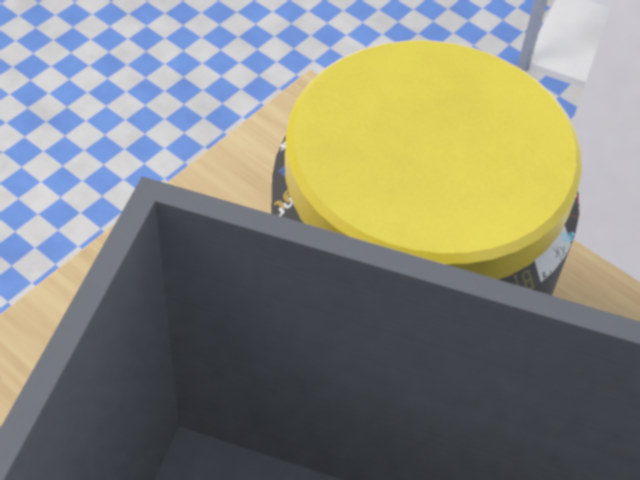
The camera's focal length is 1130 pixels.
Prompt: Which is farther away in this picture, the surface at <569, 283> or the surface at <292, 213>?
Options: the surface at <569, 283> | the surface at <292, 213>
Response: the surface at <569, 283>

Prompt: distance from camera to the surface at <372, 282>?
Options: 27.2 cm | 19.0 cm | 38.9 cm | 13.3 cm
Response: 27.2 cm

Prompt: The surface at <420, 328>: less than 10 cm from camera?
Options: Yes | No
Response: No

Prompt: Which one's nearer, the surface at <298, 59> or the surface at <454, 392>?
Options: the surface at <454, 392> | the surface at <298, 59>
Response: the surface at <454, 392>

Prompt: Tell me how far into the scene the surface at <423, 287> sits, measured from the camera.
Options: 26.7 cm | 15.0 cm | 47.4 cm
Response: 26.7 cm

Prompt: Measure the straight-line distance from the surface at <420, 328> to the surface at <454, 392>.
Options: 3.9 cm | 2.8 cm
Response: 2.8 cm

